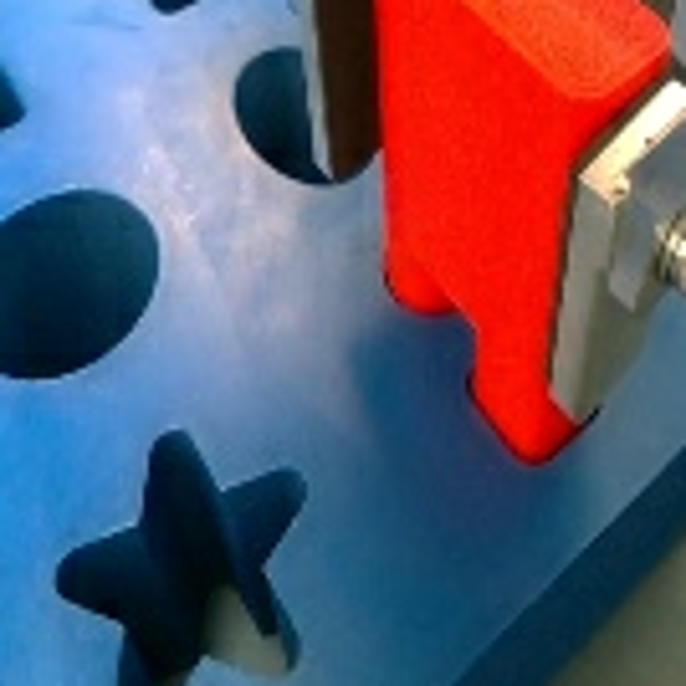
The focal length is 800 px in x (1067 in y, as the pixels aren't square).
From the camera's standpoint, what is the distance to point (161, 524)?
162 mm

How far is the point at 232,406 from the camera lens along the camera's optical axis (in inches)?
6.36

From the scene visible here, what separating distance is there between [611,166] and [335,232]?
0.09 meters

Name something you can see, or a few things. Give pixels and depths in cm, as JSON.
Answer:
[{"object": "blue board", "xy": [17, 406], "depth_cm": 16.4}]

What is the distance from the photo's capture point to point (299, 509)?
0.16m

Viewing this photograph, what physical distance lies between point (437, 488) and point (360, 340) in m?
0.03

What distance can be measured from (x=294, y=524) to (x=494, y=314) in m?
0.05

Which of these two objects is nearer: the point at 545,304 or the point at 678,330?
the point at 545,304

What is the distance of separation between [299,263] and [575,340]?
7.7 cm

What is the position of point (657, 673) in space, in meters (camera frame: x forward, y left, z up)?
(0.179, -0.074, -0.059)

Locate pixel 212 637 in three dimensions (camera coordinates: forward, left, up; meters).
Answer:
(0.188, 0.030, -0.052)

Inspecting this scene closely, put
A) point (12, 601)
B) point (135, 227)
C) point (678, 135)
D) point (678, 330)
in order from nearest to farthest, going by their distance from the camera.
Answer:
point (678, 135)
point (12, 601)
point (678, 330)
point (135, 227)

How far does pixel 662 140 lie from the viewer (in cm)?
9.9

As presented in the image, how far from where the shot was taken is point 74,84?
0.21 m

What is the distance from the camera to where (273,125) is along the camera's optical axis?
232mm

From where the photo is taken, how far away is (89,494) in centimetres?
15.3

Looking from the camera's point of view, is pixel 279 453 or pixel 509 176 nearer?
pixel 509 176

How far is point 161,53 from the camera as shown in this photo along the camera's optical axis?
0.719 ft
